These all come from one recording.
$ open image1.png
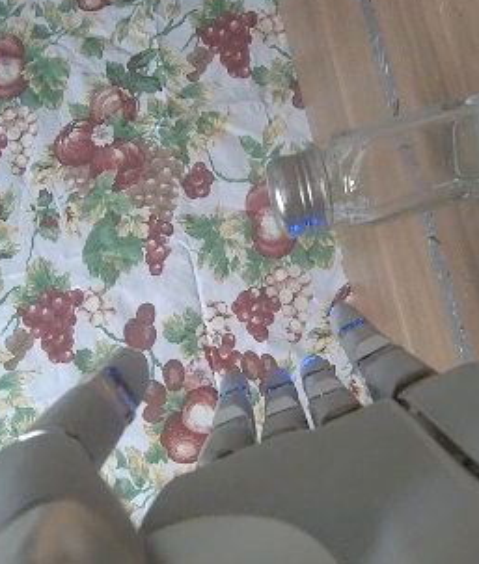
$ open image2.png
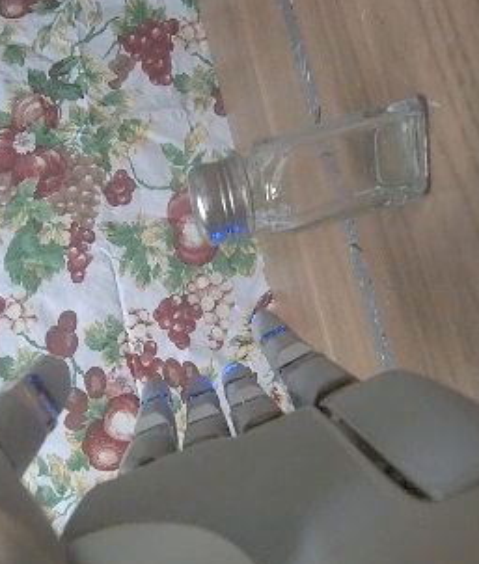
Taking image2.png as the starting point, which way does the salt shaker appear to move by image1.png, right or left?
right
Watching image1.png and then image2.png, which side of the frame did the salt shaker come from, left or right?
right
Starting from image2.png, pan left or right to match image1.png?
left
